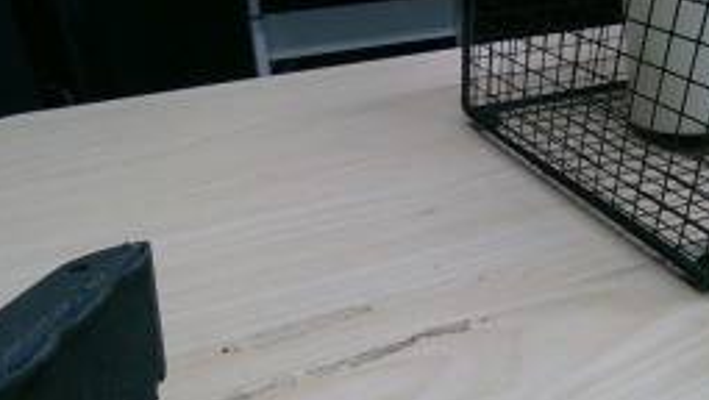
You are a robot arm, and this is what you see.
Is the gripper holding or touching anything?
No object can be seen in the gripper's grasp, though only part of the gripper is in view.
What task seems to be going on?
It isn't clear from this photo what task is being done.
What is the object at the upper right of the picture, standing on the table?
A black wire mesh basket
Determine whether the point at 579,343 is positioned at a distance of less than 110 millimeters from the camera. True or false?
False
